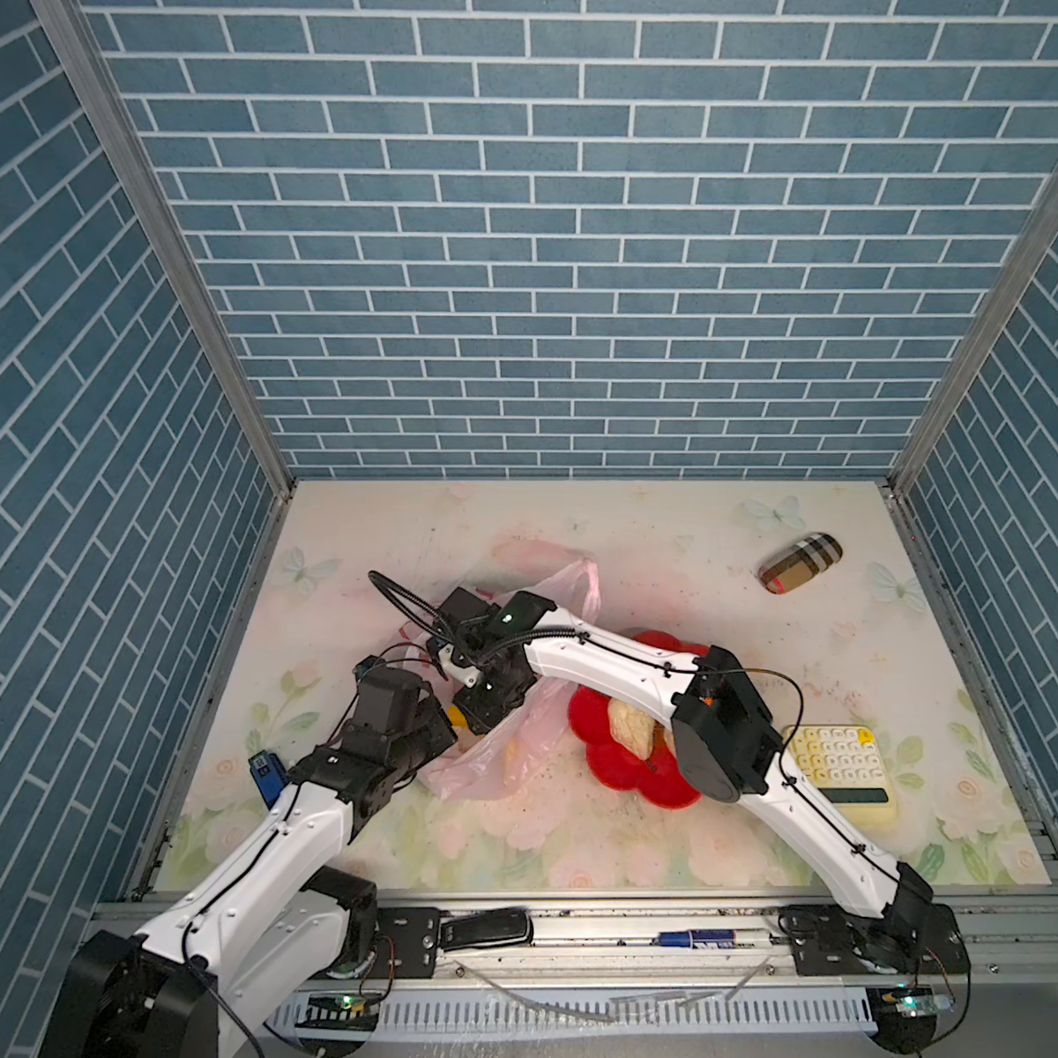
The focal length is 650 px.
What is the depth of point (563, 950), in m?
0.756
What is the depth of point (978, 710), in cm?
96.6
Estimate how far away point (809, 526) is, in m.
1.178
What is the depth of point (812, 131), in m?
0.811
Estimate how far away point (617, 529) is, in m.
1.166
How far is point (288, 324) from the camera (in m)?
1.015
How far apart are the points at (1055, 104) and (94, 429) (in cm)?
122.7
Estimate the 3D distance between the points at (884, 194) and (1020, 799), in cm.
83.9
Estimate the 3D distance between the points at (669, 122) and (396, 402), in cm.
60.6
